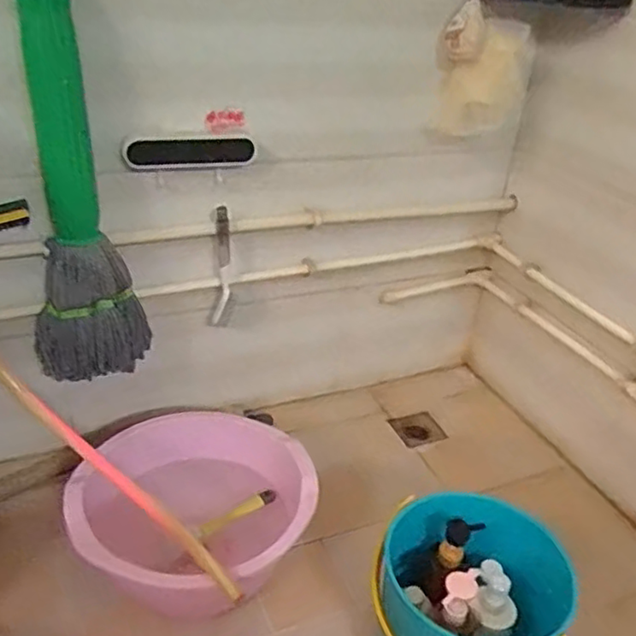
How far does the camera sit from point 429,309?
155.9cm

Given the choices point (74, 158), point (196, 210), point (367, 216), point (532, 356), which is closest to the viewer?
point (74, 158)

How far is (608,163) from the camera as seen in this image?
1391 millimetres

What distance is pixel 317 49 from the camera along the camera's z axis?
120.4 centimetres

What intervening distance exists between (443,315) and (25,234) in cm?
94.9

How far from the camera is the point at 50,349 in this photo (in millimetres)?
1168

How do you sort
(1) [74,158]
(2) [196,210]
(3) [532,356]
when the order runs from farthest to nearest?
(3) [532,356], (2) [196,210], (1) [74,158]

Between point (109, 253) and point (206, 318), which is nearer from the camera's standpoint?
point (109, 253)

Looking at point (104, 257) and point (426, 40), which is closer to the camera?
point (104, 257)

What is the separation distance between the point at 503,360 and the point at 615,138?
0.592 metres

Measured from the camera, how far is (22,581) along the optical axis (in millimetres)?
1097

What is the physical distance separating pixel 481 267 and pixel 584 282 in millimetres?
239

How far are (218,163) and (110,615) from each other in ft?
2.574

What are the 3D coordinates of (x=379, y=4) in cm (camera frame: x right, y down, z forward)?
(11.4, -58.3, 120.8)

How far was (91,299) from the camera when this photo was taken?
1.085 meters

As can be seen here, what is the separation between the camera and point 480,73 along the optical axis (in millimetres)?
1189

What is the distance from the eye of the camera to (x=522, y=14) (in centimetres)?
123.9

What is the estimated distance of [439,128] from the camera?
1281 mm

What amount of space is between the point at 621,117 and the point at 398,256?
53.1cm

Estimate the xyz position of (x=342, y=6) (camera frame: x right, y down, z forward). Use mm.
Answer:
(44, -568, 1184)

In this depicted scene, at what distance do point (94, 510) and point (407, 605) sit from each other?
0.488 m

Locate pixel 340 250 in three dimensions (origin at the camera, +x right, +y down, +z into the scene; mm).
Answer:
(48, -142, 1374)

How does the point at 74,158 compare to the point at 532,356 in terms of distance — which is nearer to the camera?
the point at 74,158
